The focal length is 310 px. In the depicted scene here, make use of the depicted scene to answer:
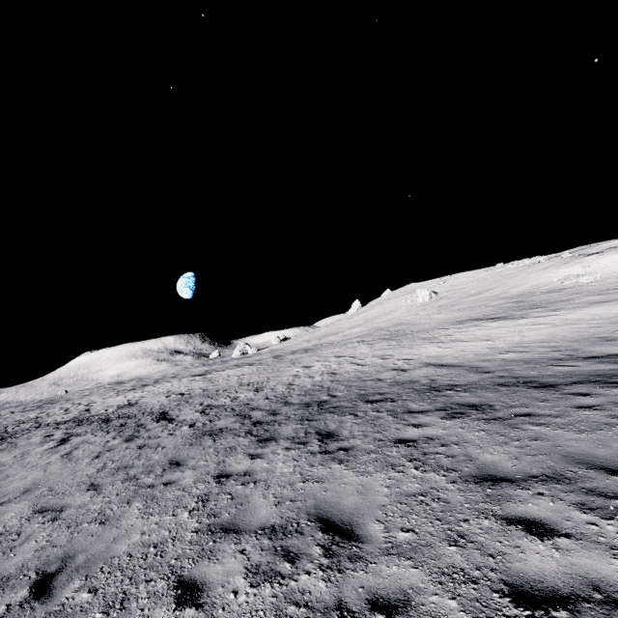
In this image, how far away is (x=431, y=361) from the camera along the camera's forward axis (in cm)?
1627

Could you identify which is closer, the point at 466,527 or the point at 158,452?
the point at 466,527

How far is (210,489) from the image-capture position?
633 cm

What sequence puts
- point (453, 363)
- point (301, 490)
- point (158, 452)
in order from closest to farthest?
point (301, 490) → point (158, 452) → point (453, 363)

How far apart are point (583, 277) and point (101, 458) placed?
38764 mm

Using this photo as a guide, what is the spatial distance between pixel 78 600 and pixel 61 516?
3478 millimetres

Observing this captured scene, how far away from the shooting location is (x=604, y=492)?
13.0 feet

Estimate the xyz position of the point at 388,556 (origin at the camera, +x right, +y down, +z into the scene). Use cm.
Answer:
(93, 288, 360)

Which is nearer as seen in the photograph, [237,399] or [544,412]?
[544,412]

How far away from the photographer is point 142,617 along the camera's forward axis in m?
3.40

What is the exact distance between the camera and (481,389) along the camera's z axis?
9.83m

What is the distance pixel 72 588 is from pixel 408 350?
778 inches

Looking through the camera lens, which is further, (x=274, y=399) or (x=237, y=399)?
(x=237, y=399)

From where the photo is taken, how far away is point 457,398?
30.8ft

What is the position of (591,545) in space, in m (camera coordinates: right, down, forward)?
(2.95, 2.46, 3.22)

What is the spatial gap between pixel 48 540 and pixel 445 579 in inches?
260

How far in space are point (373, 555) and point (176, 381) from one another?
1461 inches

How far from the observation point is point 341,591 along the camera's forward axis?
128 inches

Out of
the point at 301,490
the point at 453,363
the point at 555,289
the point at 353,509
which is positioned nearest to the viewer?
the point at 353,509

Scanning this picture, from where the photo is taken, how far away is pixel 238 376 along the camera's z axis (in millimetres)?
28031

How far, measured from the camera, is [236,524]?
486 cm

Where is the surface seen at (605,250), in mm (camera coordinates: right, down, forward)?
(31771, -6251, 33062)

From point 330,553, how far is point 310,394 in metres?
10.6
